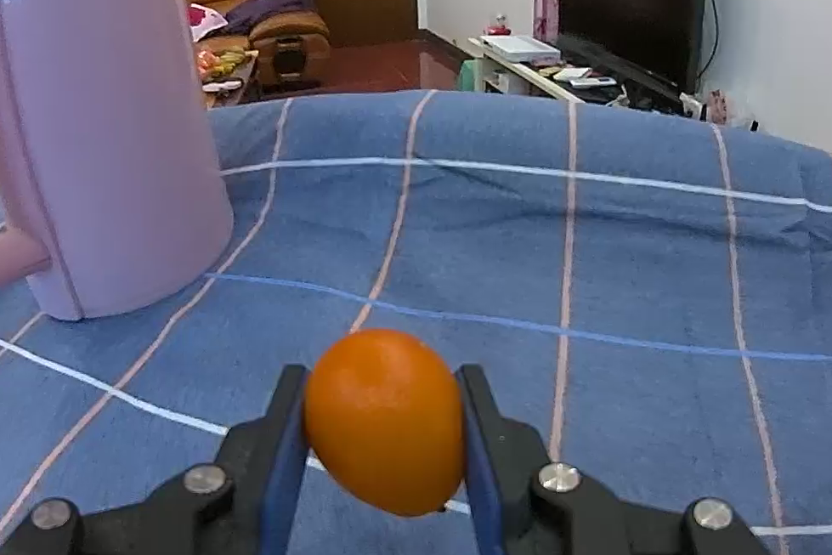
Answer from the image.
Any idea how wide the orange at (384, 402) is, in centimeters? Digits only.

3.2

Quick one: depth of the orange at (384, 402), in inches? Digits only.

3.8

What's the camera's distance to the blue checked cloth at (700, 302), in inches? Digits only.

8.6

